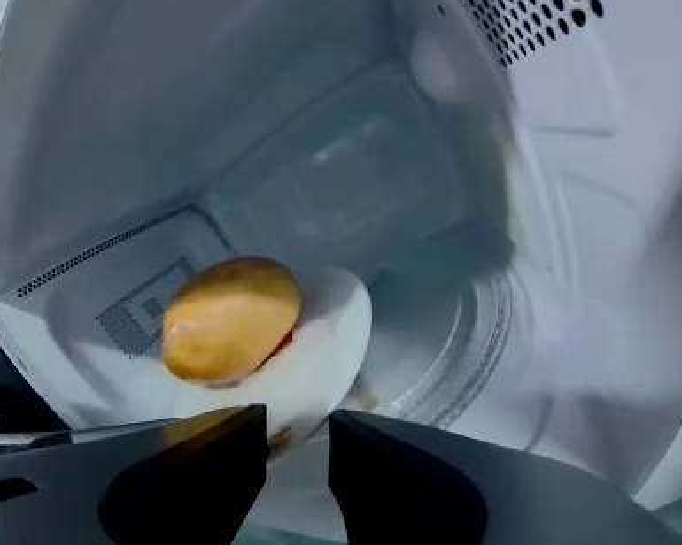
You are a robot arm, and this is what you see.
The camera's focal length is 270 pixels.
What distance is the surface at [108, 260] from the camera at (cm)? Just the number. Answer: 20.0
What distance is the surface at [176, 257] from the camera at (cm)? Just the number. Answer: 28.8
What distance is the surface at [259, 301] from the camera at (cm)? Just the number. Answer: 13.6
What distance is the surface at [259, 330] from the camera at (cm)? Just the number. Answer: 13.6
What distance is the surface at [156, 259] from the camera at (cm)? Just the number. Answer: 26.1
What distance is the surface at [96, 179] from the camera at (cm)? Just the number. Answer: 13.3
